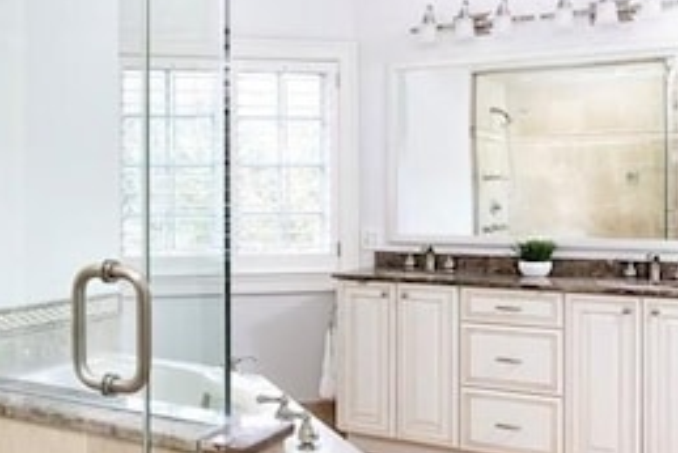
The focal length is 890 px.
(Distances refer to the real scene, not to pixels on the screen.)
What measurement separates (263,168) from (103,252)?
9.54ft

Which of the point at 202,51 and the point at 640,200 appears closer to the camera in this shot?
the point at 202,51

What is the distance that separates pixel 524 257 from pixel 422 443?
0.99m

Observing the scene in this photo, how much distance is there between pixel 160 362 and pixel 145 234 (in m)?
0.24

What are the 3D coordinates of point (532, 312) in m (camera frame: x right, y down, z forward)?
(0.81, 0.38, 3.92)

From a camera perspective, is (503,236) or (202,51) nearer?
(202,51)

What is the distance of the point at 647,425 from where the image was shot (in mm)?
3696

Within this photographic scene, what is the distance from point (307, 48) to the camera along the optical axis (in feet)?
15.5

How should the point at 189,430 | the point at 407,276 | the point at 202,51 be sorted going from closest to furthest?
the point at 189,430 → the point at 202,51 → the point at 407,276

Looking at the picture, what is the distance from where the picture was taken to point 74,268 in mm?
1904

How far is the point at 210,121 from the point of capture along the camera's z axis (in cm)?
161

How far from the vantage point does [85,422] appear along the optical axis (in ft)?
4.47

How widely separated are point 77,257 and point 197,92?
1.73 ft

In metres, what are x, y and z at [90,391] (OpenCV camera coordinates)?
(-0.41, 0.27, 1.42)

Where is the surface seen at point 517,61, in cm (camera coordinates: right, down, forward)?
(82, -77, 447)

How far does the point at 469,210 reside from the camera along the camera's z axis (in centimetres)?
461

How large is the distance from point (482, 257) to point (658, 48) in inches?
46.8

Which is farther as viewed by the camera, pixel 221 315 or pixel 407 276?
pixel 407 276

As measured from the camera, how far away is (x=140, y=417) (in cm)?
135

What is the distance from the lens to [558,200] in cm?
445

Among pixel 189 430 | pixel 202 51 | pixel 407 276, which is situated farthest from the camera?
pixel 407 276

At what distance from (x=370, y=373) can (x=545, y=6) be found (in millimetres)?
1887

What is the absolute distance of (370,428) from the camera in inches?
167
